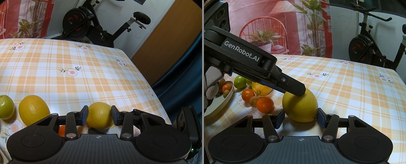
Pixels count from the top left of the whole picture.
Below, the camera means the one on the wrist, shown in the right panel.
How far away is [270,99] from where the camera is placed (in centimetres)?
18.4

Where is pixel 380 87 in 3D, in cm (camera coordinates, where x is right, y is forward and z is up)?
(23.0, 19.8, 0.3)

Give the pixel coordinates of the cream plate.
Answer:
(220,101)

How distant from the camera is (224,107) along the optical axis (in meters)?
0.208

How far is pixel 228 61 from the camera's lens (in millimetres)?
72

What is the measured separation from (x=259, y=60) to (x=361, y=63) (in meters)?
0.402

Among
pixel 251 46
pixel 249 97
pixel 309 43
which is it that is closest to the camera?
pixel 251 46

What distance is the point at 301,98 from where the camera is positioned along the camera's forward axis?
122mm

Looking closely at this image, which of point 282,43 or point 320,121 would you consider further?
point 282,43

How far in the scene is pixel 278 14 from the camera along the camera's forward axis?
1.900 ft

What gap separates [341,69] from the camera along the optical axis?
302 mm

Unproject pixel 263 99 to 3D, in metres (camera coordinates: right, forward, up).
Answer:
(-0.076, 0.178, -0.022)

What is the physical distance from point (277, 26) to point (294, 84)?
2.470ft

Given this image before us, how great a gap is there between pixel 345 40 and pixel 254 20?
1.286 meters

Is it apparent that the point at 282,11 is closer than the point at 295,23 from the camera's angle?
Yes

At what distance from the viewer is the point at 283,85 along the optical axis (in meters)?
0.109

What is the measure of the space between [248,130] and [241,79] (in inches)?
10.12

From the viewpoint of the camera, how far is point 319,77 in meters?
0.276
